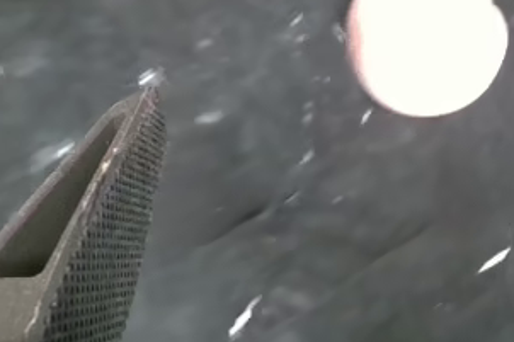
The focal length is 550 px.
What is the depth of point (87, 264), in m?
0.083
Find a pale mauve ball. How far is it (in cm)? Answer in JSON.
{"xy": [426, 28], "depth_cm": 22.9}
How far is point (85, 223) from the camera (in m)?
0.084
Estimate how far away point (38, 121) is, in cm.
20.1
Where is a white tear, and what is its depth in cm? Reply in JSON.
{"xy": [497, 257], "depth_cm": 31.1}
